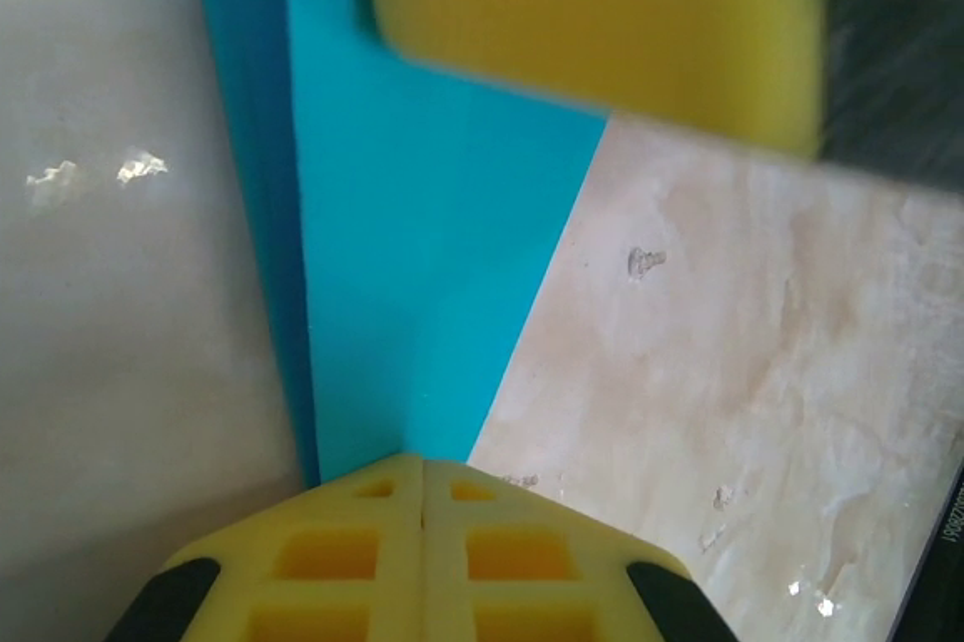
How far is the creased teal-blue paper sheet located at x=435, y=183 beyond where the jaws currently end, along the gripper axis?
0.7 inches

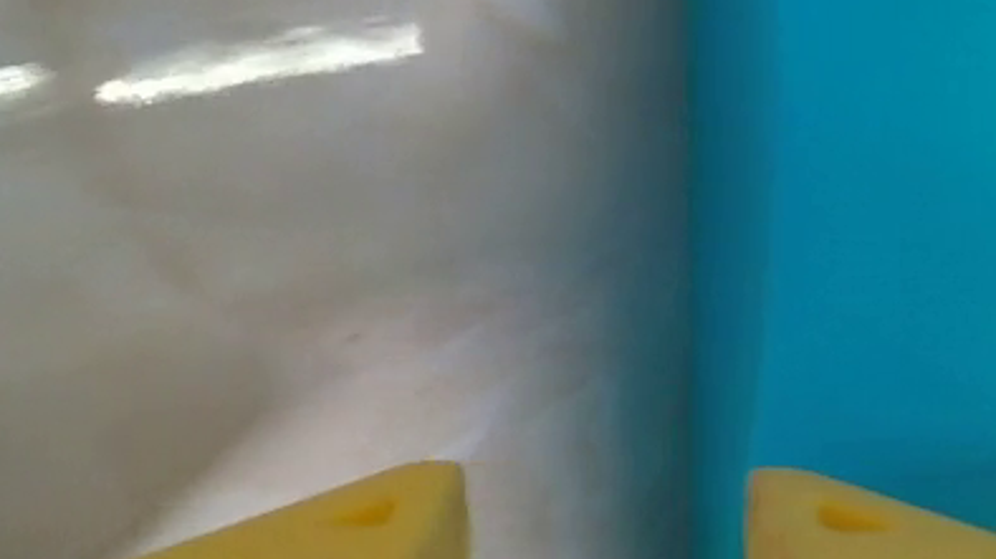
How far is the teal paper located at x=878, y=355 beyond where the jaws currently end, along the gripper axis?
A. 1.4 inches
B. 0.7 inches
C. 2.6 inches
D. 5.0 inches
A. 1.4 inches

